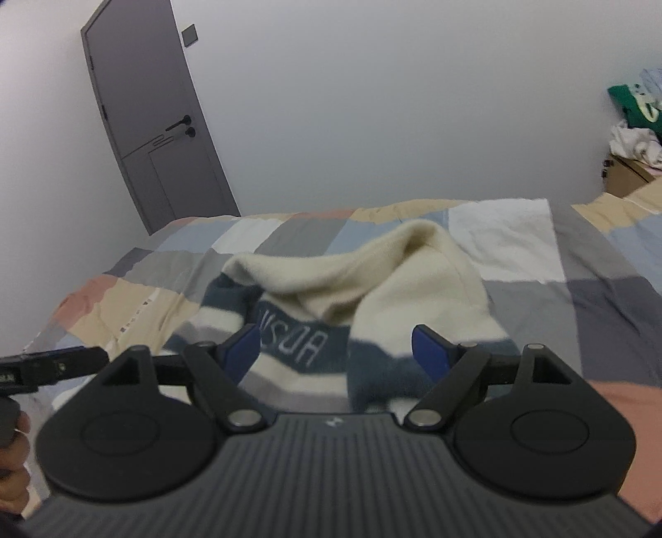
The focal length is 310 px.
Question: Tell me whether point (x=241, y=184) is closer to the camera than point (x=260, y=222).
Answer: no

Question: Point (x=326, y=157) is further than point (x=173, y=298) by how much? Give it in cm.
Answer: 54.8

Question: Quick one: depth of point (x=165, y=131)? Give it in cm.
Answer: 131.8

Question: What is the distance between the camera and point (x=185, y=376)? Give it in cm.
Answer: 8.0

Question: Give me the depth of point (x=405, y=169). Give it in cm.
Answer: 106.6

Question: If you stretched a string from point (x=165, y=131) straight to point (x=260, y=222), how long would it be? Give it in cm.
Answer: 101.8

